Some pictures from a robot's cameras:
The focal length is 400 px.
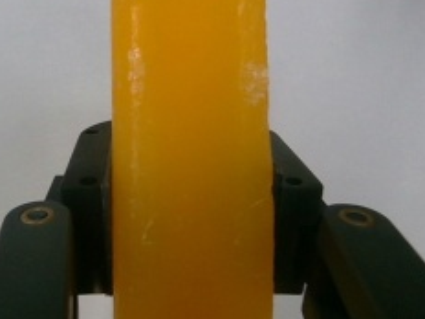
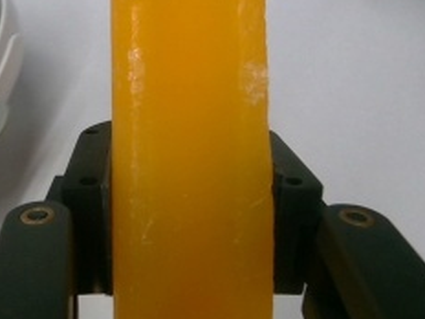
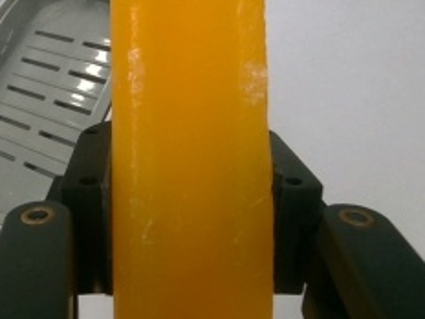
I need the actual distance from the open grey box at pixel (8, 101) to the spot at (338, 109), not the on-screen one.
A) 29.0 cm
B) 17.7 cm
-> B)
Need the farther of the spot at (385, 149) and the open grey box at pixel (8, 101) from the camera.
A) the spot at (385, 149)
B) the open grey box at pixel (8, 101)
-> A)
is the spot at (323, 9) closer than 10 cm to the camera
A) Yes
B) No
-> B)
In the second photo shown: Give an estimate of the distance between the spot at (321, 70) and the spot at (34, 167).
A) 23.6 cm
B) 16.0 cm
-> B)
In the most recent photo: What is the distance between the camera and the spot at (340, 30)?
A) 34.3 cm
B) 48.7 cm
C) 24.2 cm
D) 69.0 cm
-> C)
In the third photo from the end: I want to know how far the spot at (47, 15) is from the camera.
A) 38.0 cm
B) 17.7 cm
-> B)
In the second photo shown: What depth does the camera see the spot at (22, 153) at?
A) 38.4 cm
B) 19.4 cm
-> B)
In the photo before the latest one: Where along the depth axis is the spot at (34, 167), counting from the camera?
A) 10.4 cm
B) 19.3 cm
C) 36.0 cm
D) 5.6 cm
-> B)
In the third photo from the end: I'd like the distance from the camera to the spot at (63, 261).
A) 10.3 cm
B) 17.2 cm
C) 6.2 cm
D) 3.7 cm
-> C)
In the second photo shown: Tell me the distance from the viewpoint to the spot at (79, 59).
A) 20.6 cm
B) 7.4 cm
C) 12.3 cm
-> A)
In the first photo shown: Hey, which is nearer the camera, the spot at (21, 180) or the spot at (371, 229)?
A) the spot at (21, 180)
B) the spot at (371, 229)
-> B)
